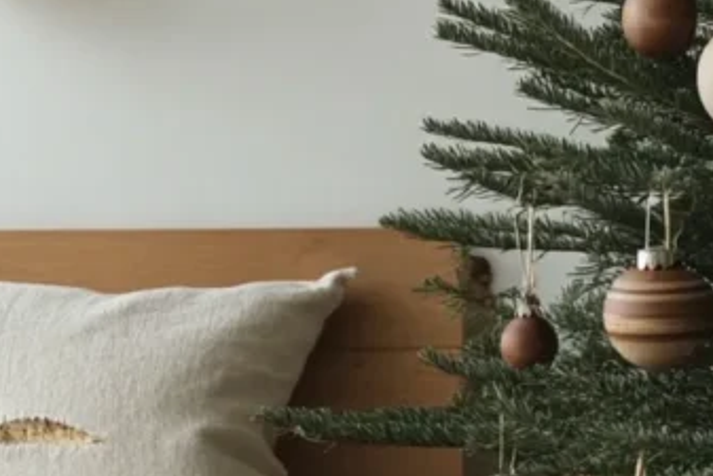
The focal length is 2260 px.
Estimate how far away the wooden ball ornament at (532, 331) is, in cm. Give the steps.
Opposite edges: (527, 298), (527, 371)
Physical span ≈ 6.4 cm
Span in pixels = 371 - 298 = 73 px
Distance = focal length × physical span / span in pixels = 2260 × 6.4 / 73 = 198.1 cm
